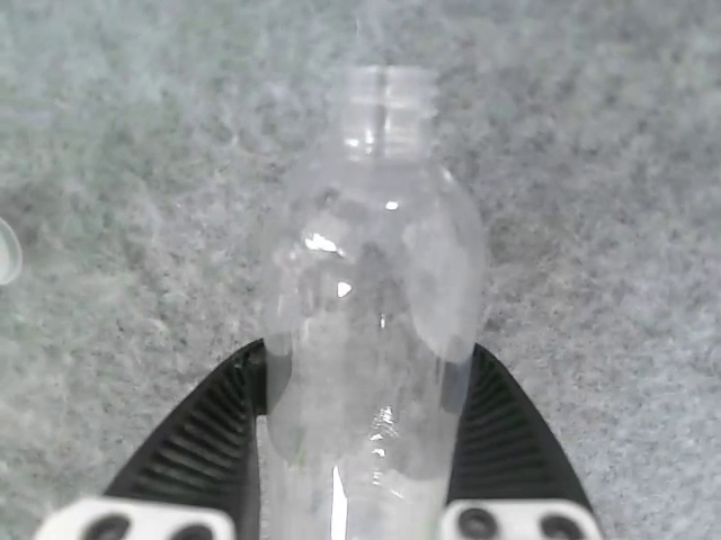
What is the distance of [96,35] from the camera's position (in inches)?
4.52

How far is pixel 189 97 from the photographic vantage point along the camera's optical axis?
120 mm

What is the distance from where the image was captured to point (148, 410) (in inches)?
5.92

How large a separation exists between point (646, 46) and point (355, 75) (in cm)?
6.8

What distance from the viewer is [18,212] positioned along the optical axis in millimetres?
128

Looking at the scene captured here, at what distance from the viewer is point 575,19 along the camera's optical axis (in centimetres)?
11.7

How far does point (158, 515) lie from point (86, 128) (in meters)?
0.091

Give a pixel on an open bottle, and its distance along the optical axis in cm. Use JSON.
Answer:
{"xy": [379, 260], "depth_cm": 12.5}

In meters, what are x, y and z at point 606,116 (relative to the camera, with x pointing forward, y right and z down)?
(0.125, 0.061, -0.037)

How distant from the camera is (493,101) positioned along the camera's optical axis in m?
0.123

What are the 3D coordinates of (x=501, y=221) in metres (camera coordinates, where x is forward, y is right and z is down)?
(0.134, 0.038, -0.012)

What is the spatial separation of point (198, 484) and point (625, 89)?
0.413 feet

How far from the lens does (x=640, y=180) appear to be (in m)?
0.132

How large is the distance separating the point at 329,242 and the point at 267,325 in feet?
0.101

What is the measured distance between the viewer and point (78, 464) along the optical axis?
0.512ft
